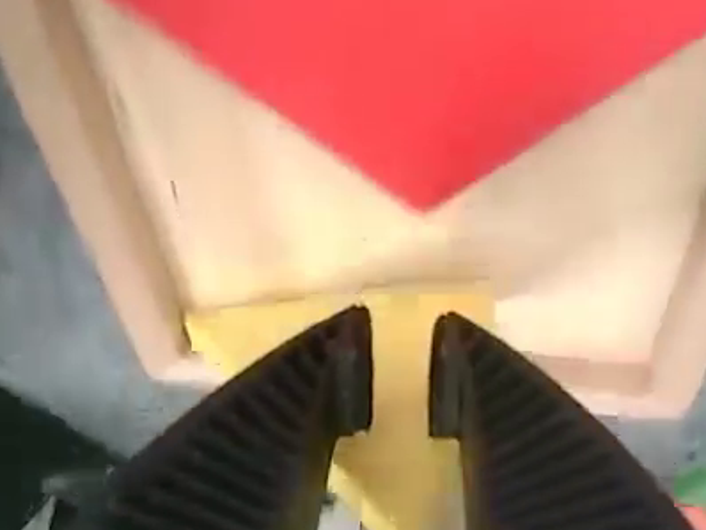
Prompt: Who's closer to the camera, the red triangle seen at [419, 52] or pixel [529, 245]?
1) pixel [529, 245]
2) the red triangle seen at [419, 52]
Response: 2

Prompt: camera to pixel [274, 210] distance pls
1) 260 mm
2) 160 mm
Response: 2

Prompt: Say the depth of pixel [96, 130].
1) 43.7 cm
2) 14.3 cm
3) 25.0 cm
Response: 2

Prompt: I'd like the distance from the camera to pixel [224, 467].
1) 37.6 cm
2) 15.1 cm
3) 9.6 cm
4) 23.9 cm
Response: 3

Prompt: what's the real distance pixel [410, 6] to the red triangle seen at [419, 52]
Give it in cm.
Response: 0.8 cm.

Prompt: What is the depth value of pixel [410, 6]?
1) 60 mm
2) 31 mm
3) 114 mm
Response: 3

